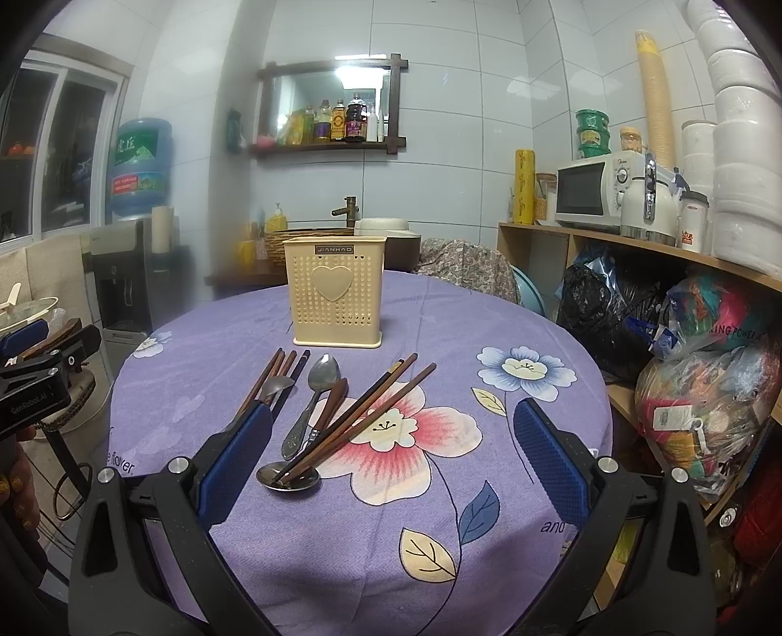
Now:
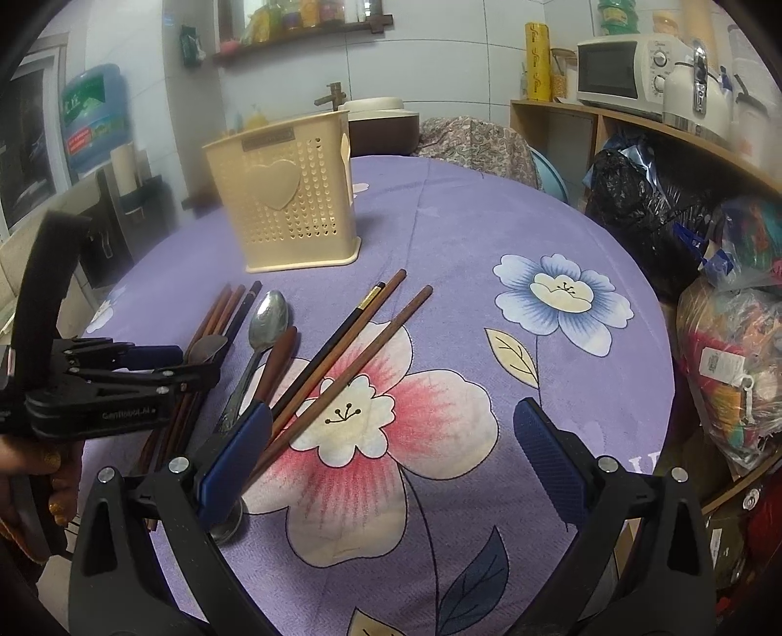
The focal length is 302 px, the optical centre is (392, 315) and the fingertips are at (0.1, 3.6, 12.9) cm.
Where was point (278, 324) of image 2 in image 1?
[335, 375]
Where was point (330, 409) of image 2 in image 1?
[375, 423]
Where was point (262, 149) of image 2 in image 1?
[328, 255]
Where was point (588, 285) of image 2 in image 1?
[543, 364]
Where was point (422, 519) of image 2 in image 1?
[440, 477]
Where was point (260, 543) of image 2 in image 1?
[330, 495]
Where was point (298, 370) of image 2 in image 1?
[350, 403]
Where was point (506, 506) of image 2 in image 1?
[490, 470]
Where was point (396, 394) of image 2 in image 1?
[417, 417]
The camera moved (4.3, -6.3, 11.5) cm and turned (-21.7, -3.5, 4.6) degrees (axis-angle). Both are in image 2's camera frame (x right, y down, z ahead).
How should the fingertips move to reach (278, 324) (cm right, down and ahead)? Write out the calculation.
Match in image 1: (335, 375)
Lens distortion: small
Corrected for the turn = (335, 375) rotated by (21.7, 3.5, -4.6) degrees = (355, 263)
Shift in x = 355 - 278 = 77 px
Pixels from centre = 355 - 392 = -37 px
Depth = (focal length * move right - pixels from centre * move ahead) / shift = (302 * 4.3 - (-37) * 11.5) / 77 = (1298.6 - (-425.5)) / 77 = 1724.1 / 77 = 22.4 cm
Right of the camera ~ -8.9 cm
Down from the camera ~ 0.7 cm
From the fingertips = (right, down, depth) - fingertips = (-8.9, 0.7, 22.4) - (0.1, 3.6, 12.9) = (-9.0, -2.9, 9.5) cm
Would the fingertips close on that exact spot? no
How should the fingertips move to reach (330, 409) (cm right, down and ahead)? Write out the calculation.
Match in image 1: (375, 423)
Lens distortion: small
Corrected for the turn = (375, 423) rotated by (21.7, 3.5, -4.6) degrees = (398, 305)
Shift in y = 305 - 409 = -104 px
Pixels from centre = 305 - 315 = -10 px
Depth = (focal length * move down - pixels from centre * move ahead) / shift = (302 * (-6.3) - (-10) * 11.5) / (-104) = (-1902.6 - (-115)) / (-104) = -1787.6 / (-104) = 17.2 cm
Right of the camera ~ -3.7 cm
Down from the camera ~ 5.6 cm
From the fingertips = (right, down, depth) - fingertips = (-3.7, 5.6, 17.2) - (0.1, 3.6, 12.9) = (-3.8, 2.0, 4.3) cm
Would the fingertips close on that exact spot? no
